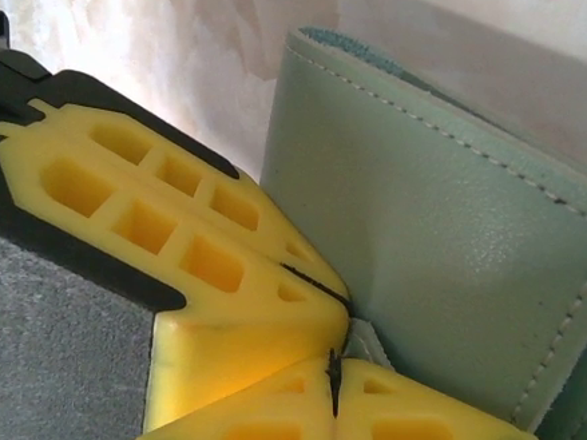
| the card holder located at x=470, y=249/the spot at pixel x=324, y=169 closer to camera | the card holder located at x=470, y=249 |
| the spot at pixel x=305, y=285 vs the spot at pixel x=102, y=277 depth delta | 1 inch |
| farther from viewpoint the spot at pixel x=171, y=34 vs the spot at pixel x=479, y=98 | the spot at pixel x=171, y=34 |
| depth reading for the spot at pixel x=42, y=237 | 3 inches |
| the card holder located at x=470, y=249–the spot at pixel x=479, y=98 distance | 1 inch |
| the spot at pixel x=217, y=268 depth (from camera) | 3 inches |
| the spot at pixel x=171, y=34 / the spot at pixel x=217, y=268 distance | 4 inches |
| the spot at pixel x=324, y=169–the spot at pixel x=42, y=237 distance | 2 inches |
